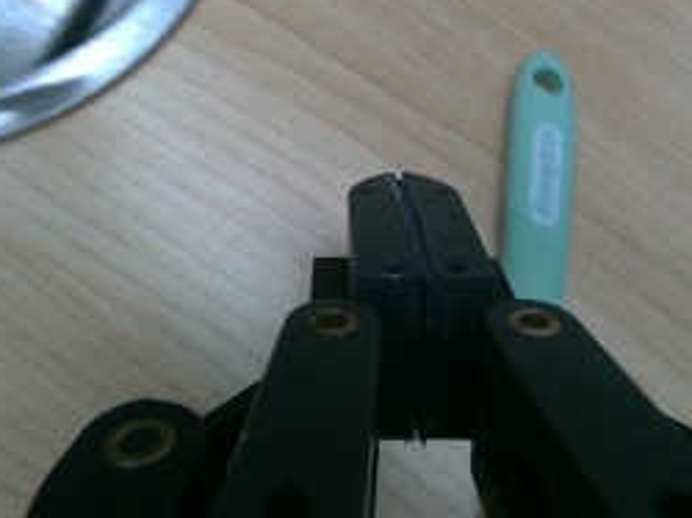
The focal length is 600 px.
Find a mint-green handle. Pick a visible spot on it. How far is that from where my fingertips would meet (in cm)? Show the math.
Where the fingertips would meet: at (395, 220), depth: about 11.2 cm
Mint-green handle: at (541, 131), depth: about 13.8 cm
Forward = object depth - fingertip depth = 13.8 - 11.2 = 2.6 cm
Right of the fingertips: about 3.5 cm
Down from the fingertips: about -1.9 cm
Straight-line distance = sqrt(forward^2 + right^2 + down^2) = sqrt(2.6^2 + 3.5^2 + (-1.9)^2) = 4.8 cm
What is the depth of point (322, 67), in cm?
14.1
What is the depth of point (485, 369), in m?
0.07
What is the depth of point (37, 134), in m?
0.12
